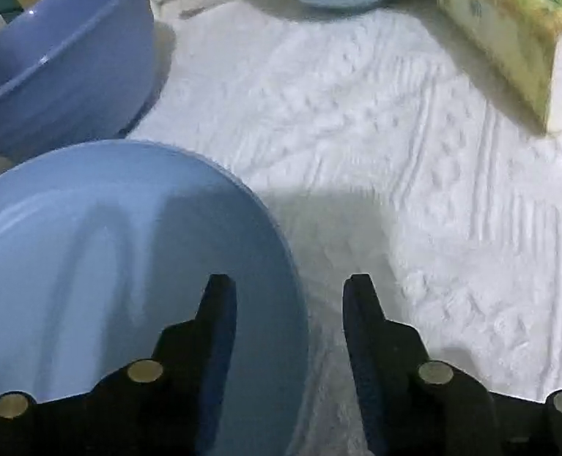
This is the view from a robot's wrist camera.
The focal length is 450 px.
**Between point (x=71, y=418) and point (x=23, y=24), which is nearer the lens?
1. point (x=71, y=418) 2. point (x=23, y=24)**
1

**Check which of point (x=325, y=237) and point (x=207, y=368) is farther from the camera.
1. point (x=207, y=368) 2. point (x=325, y=237)**
2

**Estimate the camera's range to point (x=365, y=244).
1. 31.9 cm 2. 16.1 cm**
2

**What distance is point (x=127, y=269) from the camera at?
1. 18.0 cm 2. 26.0 cm 3. 8.7 cm 4. 12.5 cm**
1

